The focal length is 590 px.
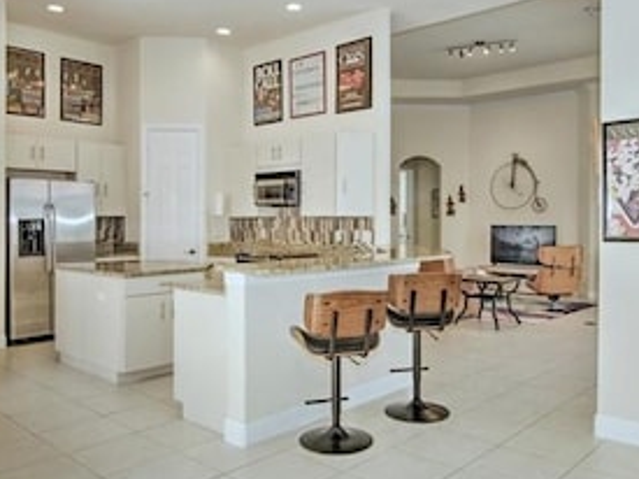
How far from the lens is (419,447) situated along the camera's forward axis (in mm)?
3589

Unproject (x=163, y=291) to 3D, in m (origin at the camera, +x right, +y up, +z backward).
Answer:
(-1.33, -0.44, -5.12)

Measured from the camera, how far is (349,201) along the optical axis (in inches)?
250

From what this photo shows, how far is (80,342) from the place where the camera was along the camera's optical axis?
5334mm

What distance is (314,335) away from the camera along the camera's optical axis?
346 centimetres

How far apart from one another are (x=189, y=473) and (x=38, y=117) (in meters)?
5.15

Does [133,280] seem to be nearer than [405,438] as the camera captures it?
No

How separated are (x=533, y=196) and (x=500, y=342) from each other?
4212 millimetres

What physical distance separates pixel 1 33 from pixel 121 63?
5.22 ft

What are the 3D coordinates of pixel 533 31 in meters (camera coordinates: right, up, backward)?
(2.72, 2.65, -7.29)

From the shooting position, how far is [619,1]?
3.49 metres

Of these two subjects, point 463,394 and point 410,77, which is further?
point 410,77

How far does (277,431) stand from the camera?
3.81 m

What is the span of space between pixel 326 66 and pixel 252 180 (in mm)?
1695

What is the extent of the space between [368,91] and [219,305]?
3336mm

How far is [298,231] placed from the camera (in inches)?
287

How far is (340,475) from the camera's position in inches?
127

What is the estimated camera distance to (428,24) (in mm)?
6594

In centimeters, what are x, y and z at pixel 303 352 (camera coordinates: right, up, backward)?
(-10, -72, -386)

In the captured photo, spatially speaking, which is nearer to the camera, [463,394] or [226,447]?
[226,447]

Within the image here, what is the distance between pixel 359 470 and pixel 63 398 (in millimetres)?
2522

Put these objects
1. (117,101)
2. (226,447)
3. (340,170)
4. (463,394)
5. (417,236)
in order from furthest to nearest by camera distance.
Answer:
(417,236) → (117,101) → (340,170) → (463,394) → (226,447)

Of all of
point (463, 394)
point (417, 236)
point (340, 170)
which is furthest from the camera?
point (417, 236)
